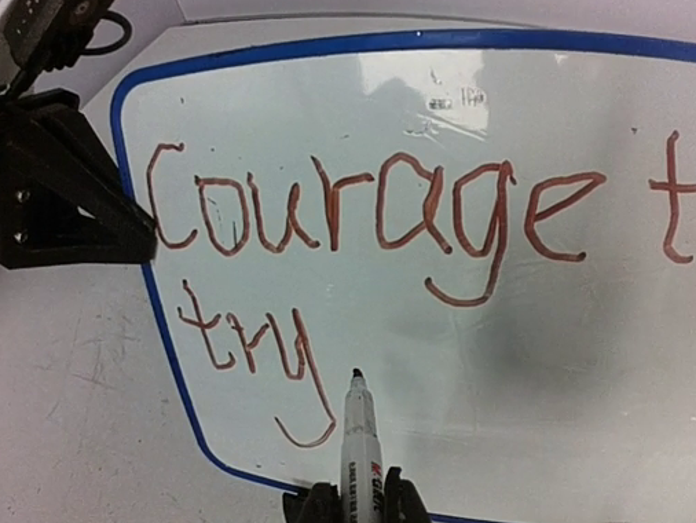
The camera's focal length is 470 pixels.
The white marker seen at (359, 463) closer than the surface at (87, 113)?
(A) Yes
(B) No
(A) Yes
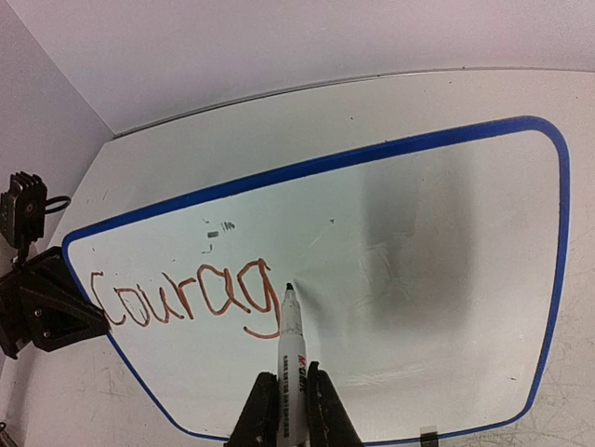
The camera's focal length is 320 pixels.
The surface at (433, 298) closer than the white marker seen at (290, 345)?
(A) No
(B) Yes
(A) No
